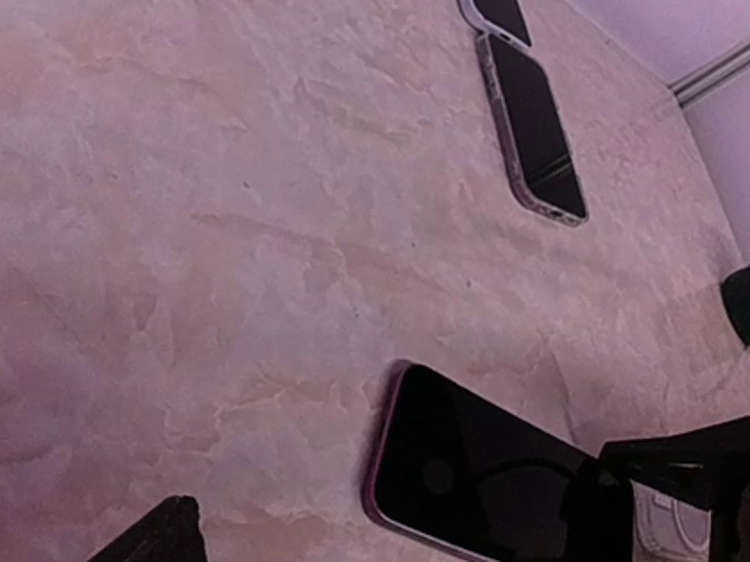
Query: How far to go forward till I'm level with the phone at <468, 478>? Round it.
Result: ~11cm
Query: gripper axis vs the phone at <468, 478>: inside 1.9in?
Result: No
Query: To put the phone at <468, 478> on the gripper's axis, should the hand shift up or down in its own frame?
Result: Down
